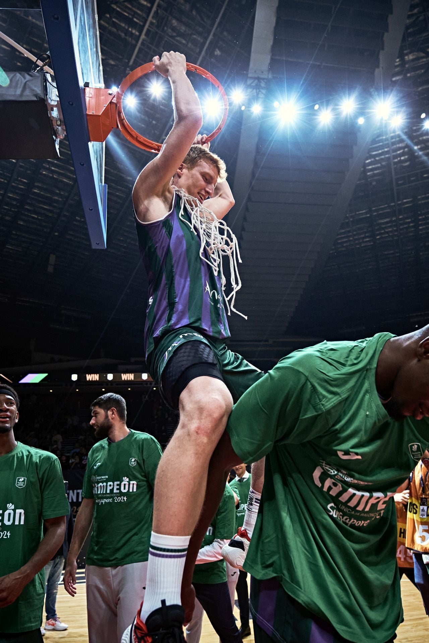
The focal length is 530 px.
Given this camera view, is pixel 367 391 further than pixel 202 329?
No

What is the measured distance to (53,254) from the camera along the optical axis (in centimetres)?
1333

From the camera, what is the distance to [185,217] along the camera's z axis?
96.3 inches

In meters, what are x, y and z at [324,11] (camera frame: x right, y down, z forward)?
(1.85, -5.21, 8.84)

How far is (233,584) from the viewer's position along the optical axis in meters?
5.25

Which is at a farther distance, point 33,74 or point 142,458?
point 142,458

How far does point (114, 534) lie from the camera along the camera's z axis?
3.99m

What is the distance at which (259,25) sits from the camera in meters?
8.58

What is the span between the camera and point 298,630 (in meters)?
1.41

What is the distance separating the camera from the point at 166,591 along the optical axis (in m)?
1.49

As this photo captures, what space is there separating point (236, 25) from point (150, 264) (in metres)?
7.97

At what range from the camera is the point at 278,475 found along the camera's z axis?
1626 millimetres

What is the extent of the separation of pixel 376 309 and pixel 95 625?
46.6 feet

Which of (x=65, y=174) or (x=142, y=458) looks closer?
(x=142, y=458)

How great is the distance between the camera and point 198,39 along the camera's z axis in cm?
888

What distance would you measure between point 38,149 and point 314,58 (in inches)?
302

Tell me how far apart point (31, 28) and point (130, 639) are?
344 inches

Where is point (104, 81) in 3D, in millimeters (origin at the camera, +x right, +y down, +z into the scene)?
(-1882, -4117, 9023)

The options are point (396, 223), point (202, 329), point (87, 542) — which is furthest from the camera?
point (396, 223)

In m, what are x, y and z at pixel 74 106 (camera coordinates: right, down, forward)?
(-0.74, -1.13, 2.76)

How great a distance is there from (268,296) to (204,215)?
40.4 feet

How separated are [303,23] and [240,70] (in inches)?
51.7

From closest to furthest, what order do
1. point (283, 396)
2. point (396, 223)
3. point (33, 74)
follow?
point (283, 396) → point (33, 74) → point (396, 223)
